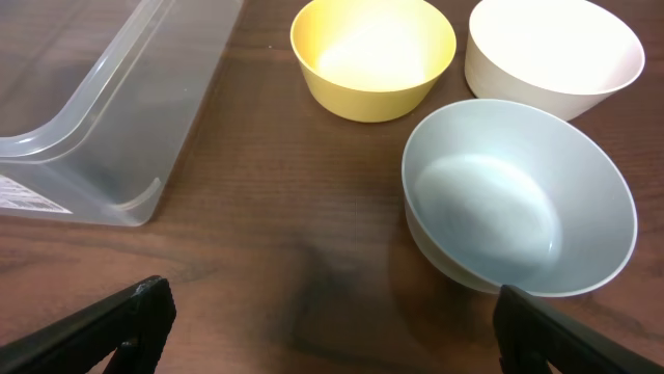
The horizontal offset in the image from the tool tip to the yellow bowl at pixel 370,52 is 3.5 centimeters right.
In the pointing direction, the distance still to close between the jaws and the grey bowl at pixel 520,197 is 12.7 centimeters.
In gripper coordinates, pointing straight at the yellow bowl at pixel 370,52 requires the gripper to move up.
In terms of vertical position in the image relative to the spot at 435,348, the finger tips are further up.
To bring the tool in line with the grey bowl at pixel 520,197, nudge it right.
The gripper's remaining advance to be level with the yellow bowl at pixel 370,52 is 24.6 centimeters.
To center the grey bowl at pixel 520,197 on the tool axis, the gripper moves 12.6 centimeters right and 2.8 centimeters down.
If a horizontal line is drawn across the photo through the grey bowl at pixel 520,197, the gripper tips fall below it.
